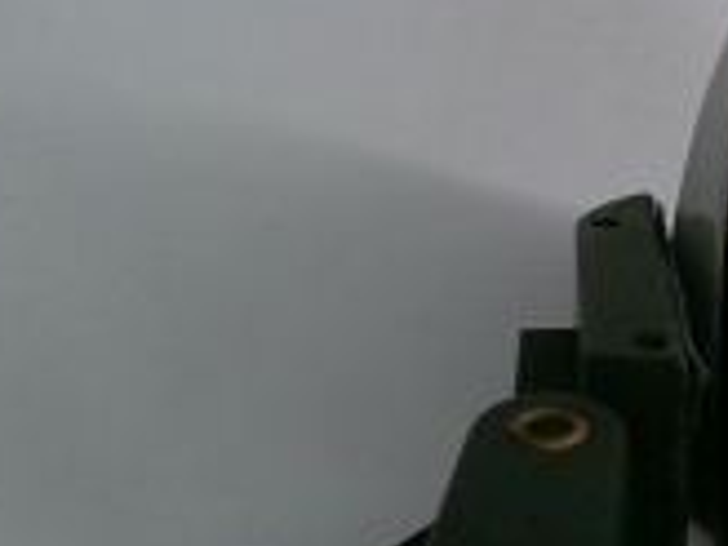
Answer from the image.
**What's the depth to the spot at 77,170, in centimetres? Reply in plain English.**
The depth is 16.5 centimetres.

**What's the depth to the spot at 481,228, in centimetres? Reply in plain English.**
The depth is 19.5 centimetres.

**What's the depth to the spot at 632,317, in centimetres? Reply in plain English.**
The depth is 8.3 centimetres.

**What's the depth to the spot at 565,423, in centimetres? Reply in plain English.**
The depth is 7.3 centimetres.

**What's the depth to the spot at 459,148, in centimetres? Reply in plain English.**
The depth is 20.0 centimetres.

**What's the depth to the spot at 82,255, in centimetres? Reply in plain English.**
The depth is 16.0 centimetres.

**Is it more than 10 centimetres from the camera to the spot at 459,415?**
yes

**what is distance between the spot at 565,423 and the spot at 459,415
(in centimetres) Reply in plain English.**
Straight line: 10.5 centimetres.

